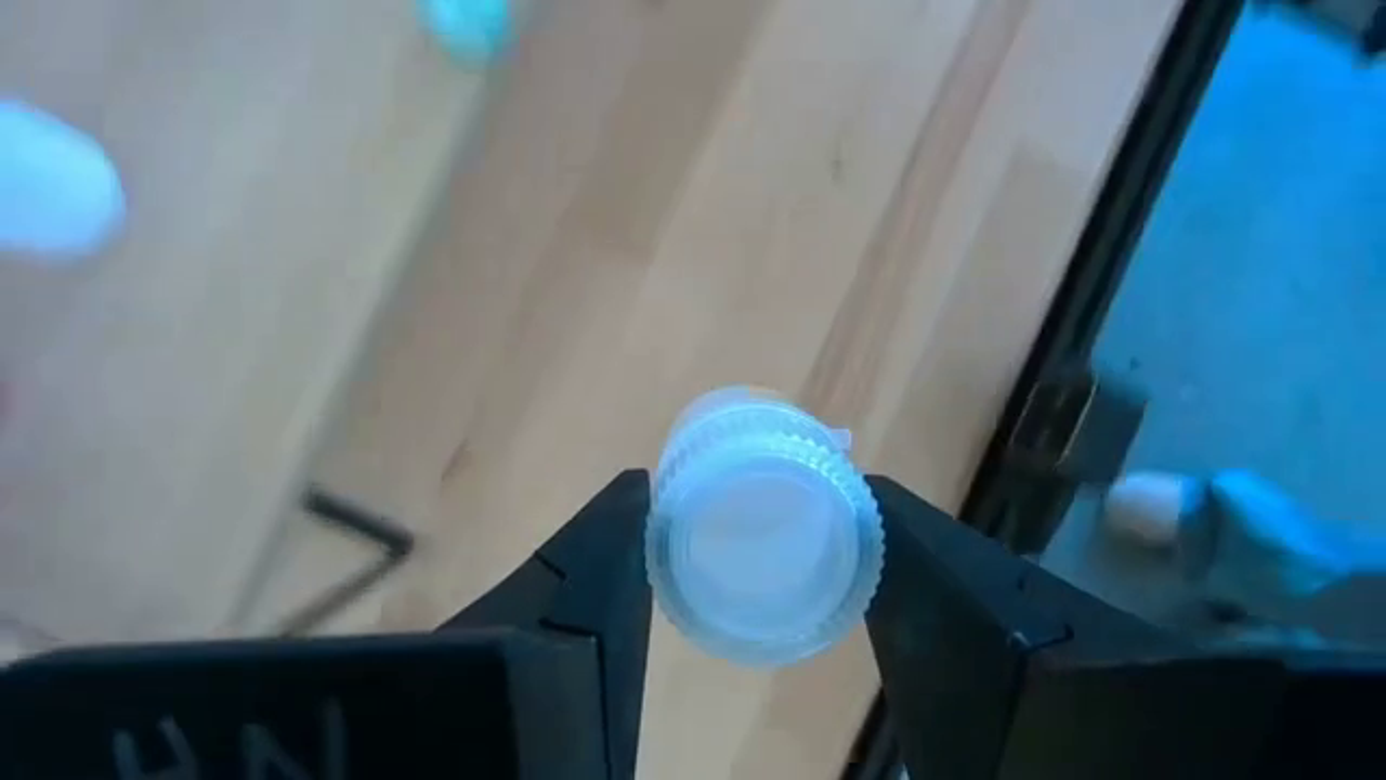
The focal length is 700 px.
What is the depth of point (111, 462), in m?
0.185
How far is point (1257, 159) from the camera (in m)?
1.199
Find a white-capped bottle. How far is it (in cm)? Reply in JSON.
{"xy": [759, 531], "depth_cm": 8.8}
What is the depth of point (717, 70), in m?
0.340
